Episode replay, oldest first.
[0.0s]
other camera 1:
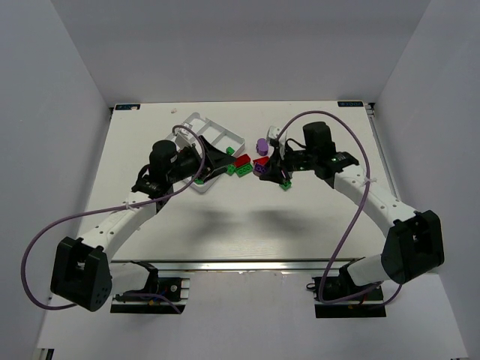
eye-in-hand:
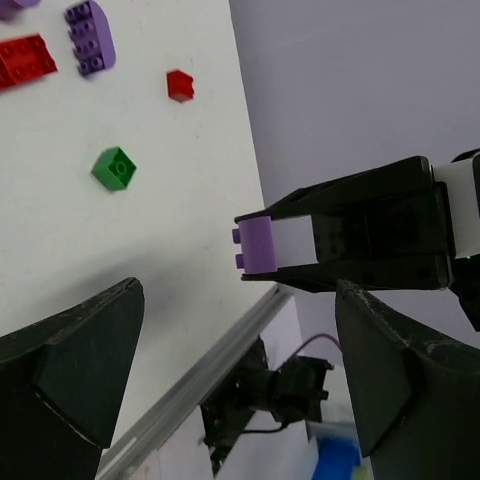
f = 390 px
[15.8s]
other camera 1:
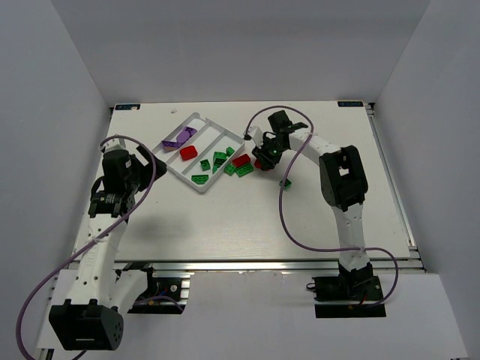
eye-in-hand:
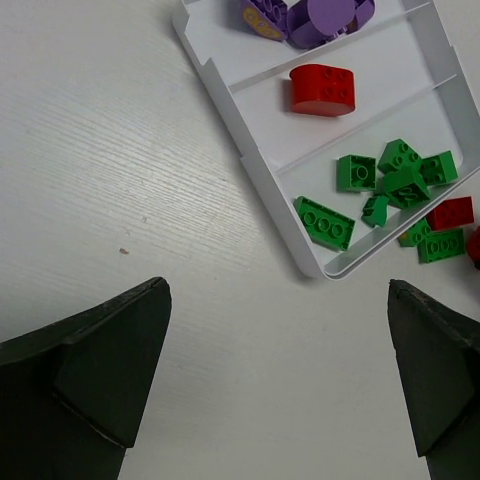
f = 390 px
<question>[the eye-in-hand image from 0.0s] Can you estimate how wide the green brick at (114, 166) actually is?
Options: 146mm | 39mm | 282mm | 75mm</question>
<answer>39mm</answer>
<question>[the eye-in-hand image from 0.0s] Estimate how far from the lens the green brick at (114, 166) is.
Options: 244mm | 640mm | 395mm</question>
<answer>395mm</answer>
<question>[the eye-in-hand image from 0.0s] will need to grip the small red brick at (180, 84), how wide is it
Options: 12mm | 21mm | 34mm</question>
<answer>34mm</answer>
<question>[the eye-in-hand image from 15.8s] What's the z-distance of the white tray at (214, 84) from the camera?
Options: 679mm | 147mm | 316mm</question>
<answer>316mm</answer>
